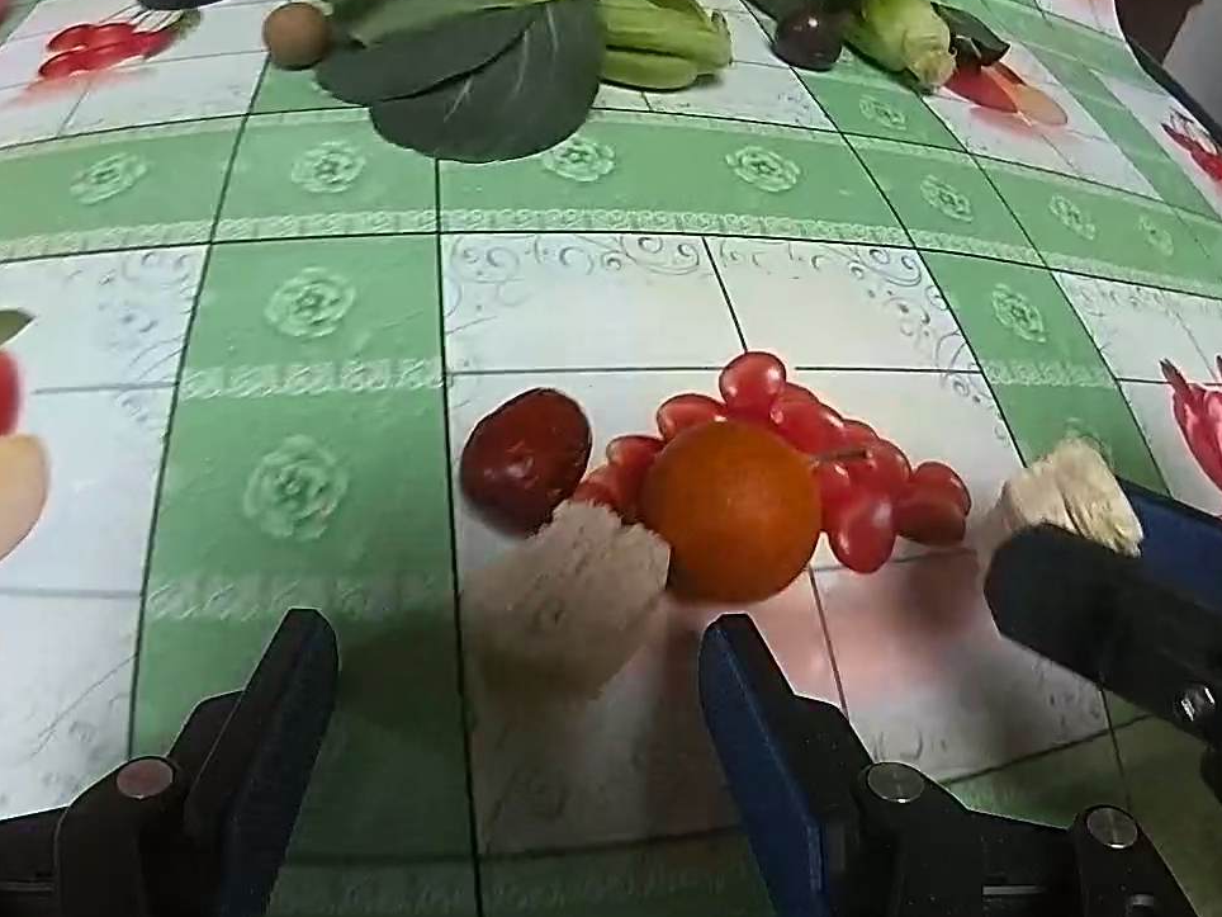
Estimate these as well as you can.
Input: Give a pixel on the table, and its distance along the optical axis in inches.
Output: (322, 327), 7 in
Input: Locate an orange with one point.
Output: (730, 511)
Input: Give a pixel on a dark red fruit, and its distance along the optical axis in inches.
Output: (525, 442), 5 in
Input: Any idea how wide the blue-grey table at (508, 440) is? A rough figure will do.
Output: I can't tell, because I don't see any blue-grey table.
